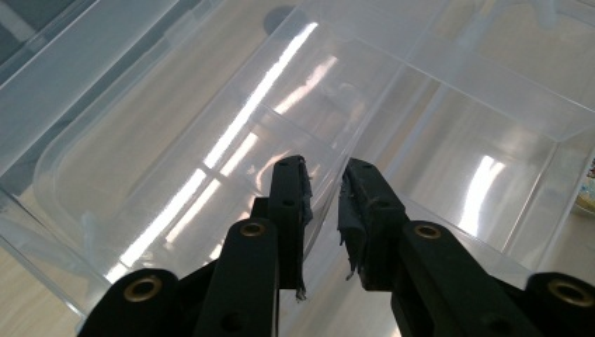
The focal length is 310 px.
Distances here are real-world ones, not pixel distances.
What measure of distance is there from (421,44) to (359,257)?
0.305m

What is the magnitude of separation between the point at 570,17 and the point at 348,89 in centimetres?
25.3

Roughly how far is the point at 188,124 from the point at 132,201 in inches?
3.53

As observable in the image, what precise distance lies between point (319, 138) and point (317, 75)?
71 millimetres

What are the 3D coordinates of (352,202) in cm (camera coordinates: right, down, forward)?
(1.7, 1.1, 9.4)

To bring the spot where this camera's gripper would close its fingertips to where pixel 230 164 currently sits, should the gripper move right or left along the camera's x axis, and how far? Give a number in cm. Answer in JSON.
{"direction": "left", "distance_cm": 7.2}

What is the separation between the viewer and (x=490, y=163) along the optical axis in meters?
0.275

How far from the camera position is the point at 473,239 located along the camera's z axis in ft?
0.830

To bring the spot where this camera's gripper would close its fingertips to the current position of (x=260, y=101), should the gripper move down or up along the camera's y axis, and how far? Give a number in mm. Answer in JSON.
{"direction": "up", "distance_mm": 75}

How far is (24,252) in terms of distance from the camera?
271 mm

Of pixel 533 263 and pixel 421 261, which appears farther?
pixel 533 263

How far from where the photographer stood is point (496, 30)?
1.057ft

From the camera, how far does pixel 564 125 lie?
281 mm

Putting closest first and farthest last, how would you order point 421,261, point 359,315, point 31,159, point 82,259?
1. point 421,261
2. point 359,315
3. point 82,259
4. point 31,159

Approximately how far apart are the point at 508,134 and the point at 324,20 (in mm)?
219

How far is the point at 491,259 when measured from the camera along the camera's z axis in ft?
0.811

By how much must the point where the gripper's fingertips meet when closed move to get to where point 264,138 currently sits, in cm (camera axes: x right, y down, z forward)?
(-4.1, -3.7, 18.0)

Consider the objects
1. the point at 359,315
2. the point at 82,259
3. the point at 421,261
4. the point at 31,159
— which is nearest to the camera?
the point at 421,261

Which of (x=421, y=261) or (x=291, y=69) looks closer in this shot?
(x=421, y=261)

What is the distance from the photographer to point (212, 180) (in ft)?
0.929

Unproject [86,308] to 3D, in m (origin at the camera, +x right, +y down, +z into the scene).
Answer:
(-0.178, 0.118, 0.255)

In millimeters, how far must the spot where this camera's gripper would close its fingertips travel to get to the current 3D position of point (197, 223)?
191

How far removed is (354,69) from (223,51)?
141 mm

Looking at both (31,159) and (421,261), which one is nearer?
(421,261)

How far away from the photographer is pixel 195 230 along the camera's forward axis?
10.60 inches

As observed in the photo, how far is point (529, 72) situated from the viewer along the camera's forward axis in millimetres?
304

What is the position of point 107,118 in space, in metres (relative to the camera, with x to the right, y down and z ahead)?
(-0.195, -0.051, 0.310)
